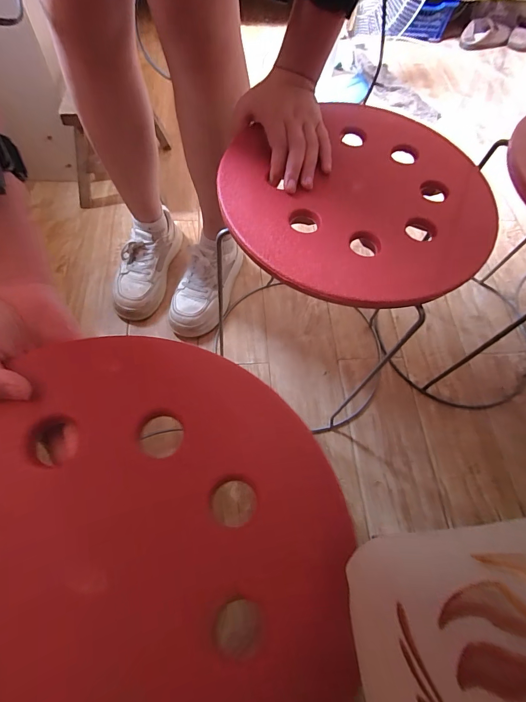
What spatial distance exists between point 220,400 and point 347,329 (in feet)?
1.913

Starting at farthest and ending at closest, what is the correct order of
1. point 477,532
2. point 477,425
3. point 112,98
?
point 477,425, point 112,98, point 477,532

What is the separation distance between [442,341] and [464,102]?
1046 millimetres

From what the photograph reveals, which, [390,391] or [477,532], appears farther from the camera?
[390,391]

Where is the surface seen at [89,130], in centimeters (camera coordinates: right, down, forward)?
(-25.4, -32.4, 50.5)

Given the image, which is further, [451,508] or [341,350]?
[341,350]

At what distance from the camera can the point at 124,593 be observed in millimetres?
193

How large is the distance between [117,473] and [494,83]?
1.781m

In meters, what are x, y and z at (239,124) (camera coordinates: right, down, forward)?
(-0.028, -0.270, 0.411)

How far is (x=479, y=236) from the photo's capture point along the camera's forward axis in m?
0.357

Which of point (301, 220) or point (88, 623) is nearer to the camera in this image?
point (88, 623)

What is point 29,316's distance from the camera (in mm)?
247

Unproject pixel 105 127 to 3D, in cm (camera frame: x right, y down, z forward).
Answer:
(-22.8, -32.2, 49.6)

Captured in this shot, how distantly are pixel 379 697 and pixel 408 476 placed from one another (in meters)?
0.536

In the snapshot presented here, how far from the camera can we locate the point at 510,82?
4.208ft

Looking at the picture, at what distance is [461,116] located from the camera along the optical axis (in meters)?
1.210

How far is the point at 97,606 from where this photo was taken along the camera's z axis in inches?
7.42

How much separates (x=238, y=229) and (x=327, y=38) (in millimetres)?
233

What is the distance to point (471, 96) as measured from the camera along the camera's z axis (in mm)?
1255

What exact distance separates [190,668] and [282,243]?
0.320 m

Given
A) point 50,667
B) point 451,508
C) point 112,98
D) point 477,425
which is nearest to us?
point 50,667

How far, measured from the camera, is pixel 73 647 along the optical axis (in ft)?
0.592

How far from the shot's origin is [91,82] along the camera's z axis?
0.445 meters
